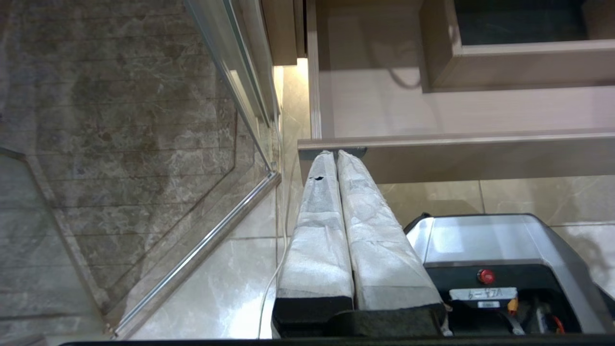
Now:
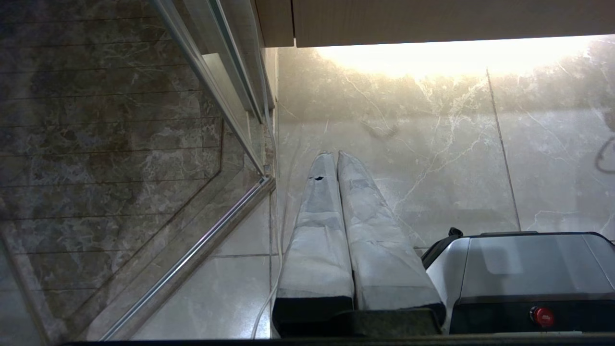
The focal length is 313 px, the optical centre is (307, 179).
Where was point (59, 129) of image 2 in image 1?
[97, 131]
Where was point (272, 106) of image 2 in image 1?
[278, 113]
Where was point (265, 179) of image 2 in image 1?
[272, 173]
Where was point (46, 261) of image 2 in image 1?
[90, 241]
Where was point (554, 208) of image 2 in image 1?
[514, 199]
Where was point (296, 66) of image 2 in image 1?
[298, 78]
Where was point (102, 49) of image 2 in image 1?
[131, 63]
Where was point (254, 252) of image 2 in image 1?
[263, 235]
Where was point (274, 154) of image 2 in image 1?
[280, 154]
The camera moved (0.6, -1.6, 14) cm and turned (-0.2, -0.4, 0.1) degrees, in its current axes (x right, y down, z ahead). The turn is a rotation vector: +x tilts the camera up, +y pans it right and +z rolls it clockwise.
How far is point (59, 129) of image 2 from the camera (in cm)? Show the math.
Same point in image 1: (97, 131)
Lens distortion: small
With the camera's turn undone = (97, 131) rotated by (0.2, 0.4, -0.1) degrees = (100, 130)
Parallax in x = 100 - 59 = 41 px
Pixels from centre = 100 - 307 = -207 px
Depth = (focal length · move right - pixels from centre · move ahead) / parallax = (313 · 0.6 - (-207) · 14) / 41 = (187.8 - (-2898)) / 41 = 3085.8 / 41 = 75.3 cm
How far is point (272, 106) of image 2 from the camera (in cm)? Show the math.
Same point in image 1: (278, 113)
Lens distortion: small
With the camera's turn undone = (278, 113) rotated by (0.2, 0.4, -0.1) degrees = (280, 112)
Parallax in x = 280 - 272 = 8 px, too small to triangulate
Estimated depth ≈ 74.8 cm
